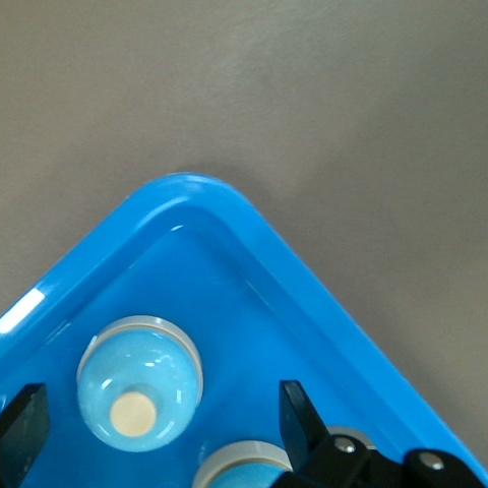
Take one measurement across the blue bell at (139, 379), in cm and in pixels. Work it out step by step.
True span ≈ 6.4 cm
Edges: (139, 315), (139, 451)
Span in pixels = 451 − 315 = 136 px
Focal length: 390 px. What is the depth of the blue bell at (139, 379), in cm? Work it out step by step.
Depth = focal length × true span ÷ span in pixels = 390 × 6.4 ÷ 136 = 18.4 cm
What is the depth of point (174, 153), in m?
0.206
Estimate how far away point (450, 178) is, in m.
0.210
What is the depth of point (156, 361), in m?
0.180
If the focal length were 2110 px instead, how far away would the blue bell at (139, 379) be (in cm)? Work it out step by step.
Depth = focal length × true span ÷ span in pixels = 2110 × 6.4 ÷ 136 = 99.3 cm
